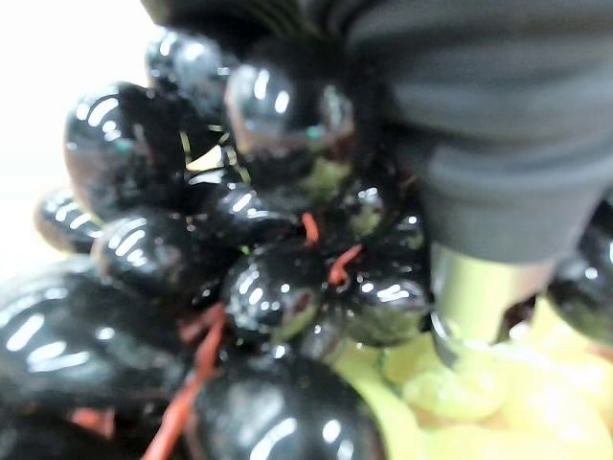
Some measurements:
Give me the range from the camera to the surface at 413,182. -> Approximately 7.5 centimeters.
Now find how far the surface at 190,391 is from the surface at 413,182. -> Estimated: 6.9 centimeters.
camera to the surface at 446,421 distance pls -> Looks like 9.0 centimeters.
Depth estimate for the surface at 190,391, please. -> Somewhere near 6.1 centimeters.
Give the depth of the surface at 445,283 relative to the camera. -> Looks like 7.0 centimeters.
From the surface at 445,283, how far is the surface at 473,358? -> approx 2.4 centimeters
